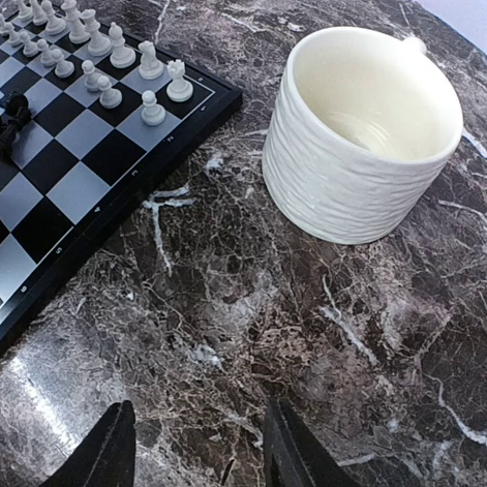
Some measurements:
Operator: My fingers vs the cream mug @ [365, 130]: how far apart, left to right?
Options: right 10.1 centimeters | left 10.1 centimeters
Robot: right 10.1 centimeters
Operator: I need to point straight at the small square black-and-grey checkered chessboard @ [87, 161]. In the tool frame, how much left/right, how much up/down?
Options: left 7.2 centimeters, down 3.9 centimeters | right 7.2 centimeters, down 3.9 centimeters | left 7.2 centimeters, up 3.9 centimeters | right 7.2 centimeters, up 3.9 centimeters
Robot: left 7.2 centimeters, up 3.9 centimeters
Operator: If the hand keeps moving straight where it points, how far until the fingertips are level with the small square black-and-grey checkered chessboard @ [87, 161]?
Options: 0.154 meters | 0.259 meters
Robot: 0.154 meters
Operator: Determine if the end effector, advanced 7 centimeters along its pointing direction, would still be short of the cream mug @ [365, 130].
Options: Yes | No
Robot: Yes
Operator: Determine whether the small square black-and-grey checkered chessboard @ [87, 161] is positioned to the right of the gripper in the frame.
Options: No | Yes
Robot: No
